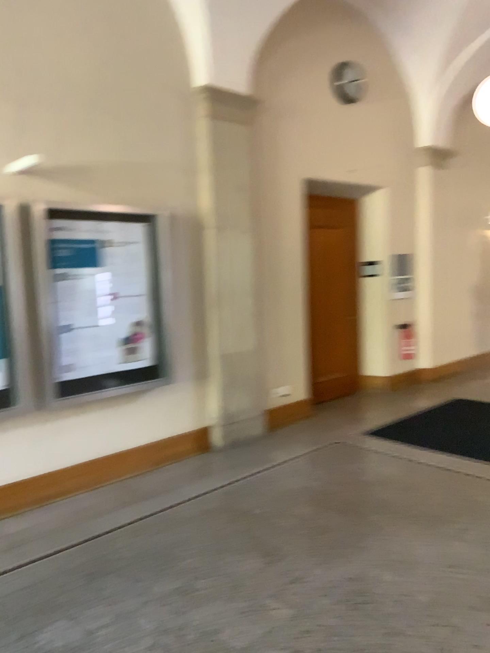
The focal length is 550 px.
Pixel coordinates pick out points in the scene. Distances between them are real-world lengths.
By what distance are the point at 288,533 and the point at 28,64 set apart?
3689 millimetres

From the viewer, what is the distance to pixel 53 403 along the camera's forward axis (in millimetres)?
4105

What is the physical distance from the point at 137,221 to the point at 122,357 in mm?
1143

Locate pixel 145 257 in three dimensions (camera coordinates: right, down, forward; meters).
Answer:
(-0.84, -0.53, 4.67)

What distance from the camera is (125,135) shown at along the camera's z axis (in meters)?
4.52

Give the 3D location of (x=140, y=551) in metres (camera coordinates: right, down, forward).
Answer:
(-0.62, 1.39, 3.29)

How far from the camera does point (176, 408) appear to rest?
4.99 m

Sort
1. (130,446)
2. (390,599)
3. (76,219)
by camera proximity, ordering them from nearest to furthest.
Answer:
1. (390,599)
2. (76,219)
3. (130,446)

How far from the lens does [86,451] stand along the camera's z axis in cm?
434

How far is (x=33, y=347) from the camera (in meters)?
3.96

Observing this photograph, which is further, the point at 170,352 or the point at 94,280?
the point at 170,352

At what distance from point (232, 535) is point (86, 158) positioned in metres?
2.99

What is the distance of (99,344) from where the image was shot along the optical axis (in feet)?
14.2

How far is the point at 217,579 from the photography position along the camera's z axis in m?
2.95

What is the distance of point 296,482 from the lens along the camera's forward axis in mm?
4258

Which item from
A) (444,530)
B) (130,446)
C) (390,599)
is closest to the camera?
(390,599)

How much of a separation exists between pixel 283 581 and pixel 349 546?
55 cm

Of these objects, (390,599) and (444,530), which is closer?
(390,599)

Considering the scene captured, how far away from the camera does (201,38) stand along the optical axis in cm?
490

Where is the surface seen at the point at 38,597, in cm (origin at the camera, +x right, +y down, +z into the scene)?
(-107, 145, 285)

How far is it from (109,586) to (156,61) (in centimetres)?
404

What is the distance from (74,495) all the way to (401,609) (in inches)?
102
